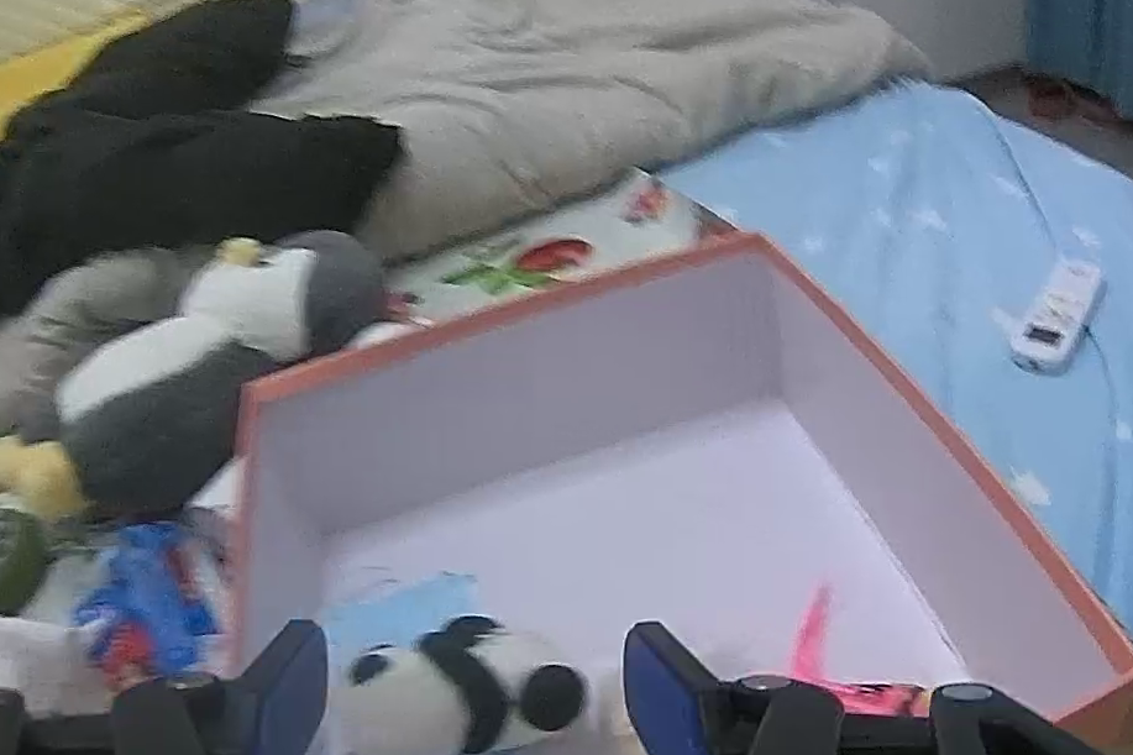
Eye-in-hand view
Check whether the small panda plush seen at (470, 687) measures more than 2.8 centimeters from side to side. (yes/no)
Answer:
Yes
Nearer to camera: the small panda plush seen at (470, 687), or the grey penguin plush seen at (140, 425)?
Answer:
small panda plush
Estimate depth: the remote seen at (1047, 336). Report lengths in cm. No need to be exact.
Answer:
52
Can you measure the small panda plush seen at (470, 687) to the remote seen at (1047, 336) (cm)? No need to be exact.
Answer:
44
